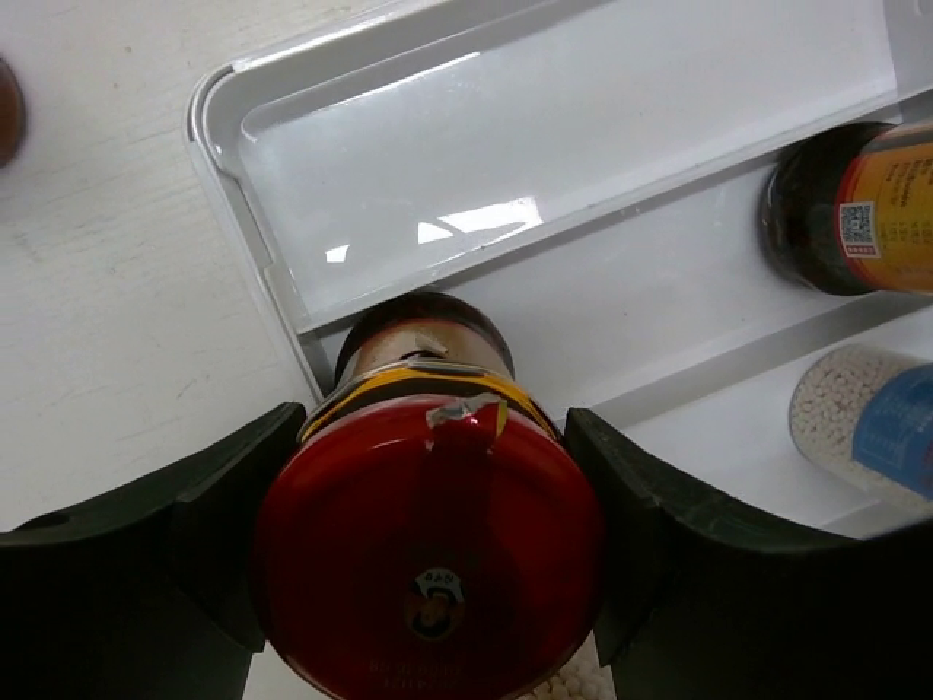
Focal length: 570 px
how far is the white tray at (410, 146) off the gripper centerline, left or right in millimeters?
left 13 mm
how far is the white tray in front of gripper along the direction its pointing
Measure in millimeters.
117 mm
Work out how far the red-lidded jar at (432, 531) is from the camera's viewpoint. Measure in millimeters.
92 mm
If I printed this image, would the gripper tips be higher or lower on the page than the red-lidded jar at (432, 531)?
higher
